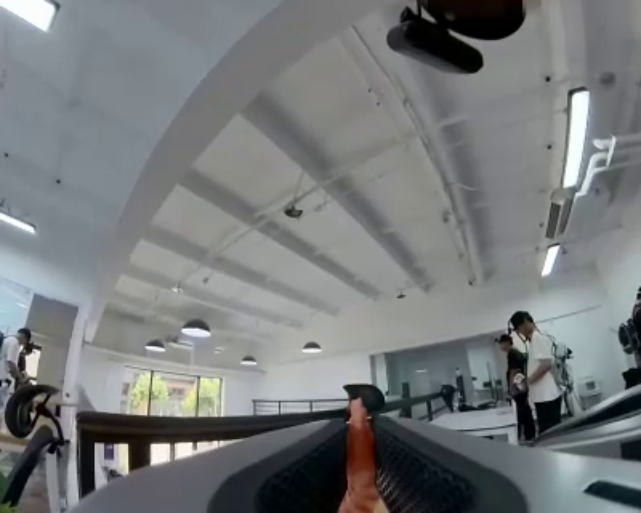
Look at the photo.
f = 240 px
[INFO] distance from camera to the point at (388, 332): 5.71 metres
[INFO] distance from camera to the point at (306, 387): 5.67 metres
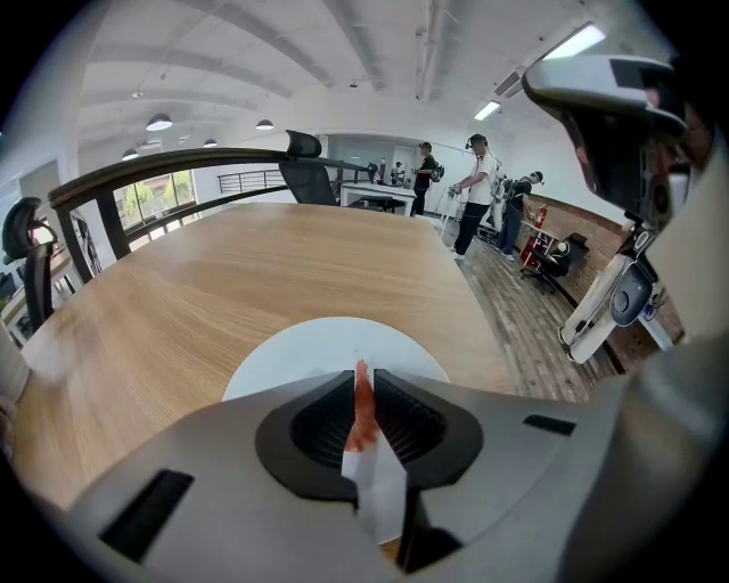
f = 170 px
[INFO] distance from camera to the white round plate at (299, 354): 0.13 metres
[INFO] distance from camera to the point at (267, 236): 0.34 metres
